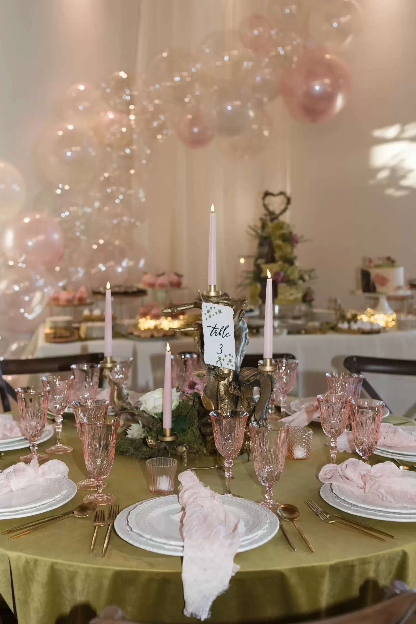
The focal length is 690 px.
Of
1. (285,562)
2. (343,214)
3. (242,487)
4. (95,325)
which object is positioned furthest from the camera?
(343,214)

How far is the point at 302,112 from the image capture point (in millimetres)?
5292

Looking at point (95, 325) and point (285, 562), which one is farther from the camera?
point (95, 325)

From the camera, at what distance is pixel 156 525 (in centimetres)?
135

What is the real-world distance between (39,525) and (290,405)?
42.8 inches

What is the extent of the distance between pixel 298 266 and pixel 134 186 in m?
1.59

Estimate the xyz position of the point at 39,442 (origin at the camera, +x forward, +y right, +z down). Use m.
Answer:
(2.00, -0.49, 0.38)

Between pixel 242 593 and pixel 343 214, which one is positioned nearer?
pixel 242 593

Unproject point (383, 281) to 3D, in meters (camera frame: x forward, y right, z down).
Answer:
(4.31, 1.11, -0.19)

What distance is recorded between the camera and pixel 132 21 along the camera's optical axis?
6092mm

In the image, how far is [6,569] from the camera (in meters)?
1.31

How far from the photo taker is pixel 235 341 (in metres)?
1.74

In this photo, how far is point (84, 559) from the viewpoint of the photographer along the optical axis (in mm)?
1253

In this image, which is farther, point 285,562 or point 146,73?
point 146,73

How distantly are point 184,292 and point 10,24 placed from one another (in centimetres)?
251

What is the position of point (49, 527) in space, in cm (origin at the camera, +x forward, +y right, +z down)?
(141, -32, 44)

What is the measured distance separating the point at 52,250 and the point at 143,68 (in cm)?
157

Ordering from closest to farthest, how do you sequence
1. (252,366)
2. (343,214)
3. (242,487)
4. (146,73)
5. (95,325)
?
(242,487), (252,366), (95,325), (146,73), (343,214)

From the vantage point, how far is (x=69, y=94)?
5148 millimetres

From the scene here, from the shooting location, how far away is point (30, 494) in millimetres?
1525

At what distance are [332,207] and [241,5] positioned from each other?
1.87 m

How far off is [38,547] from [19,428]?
768 mm

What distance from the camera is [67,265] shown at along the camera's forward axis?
5227mm
